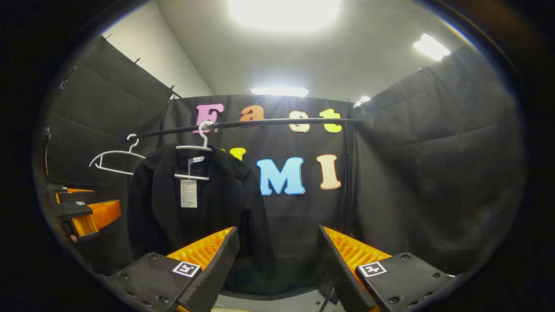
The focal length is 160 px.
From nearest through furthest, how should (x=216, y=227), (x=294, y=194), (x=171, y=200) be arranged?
(x=171, y=200) → (x=216, y=227) → (x=294, y=194)

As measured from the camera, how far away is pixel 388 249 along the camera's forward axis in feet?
1.96

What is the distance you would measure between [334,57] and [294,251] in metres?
2.91

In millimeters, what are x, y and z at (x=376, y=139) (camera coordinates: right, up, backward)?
(699, 138, -977)

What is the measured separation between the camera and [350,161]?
3.755ft

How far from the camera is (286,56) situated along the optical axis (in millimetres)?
2122

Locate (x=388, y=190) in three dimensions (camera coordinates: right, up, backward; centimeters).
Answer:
(68.1, -23.4, -78.6)

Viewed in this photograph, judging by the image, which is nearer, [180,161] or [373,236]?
[180,161]

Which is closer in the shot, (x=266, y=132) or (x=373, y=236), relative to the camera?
(x=373, y=236)

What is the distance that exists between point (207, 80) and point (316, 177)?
3.03 metres

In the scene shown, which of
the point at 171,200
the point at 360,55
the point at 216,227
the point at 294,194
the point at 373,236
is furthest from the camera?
the point at 360,55

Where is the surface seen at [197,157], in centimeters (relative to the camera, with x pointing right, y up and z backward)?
(-23.9, -0.2, -43.7)

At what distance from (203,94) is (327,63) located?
97.27 inches

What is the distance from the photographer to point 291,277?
0.81 m

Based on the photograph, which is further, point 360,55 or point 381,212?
point 360,55

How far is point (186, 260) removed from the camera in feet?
0.24

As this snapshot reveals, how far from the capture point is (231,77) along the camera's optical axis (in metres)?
2.67

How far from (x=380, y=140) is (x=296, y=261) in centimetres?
110.7

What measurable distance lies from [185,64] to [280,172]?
2703 millimetres

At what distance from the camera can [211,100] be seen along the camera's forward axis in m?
1.34

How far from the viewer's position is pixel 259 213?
1.498ft

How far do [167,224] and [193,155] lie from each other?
241 millimetres

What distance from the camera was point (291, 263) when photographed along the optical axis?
86.1 cm
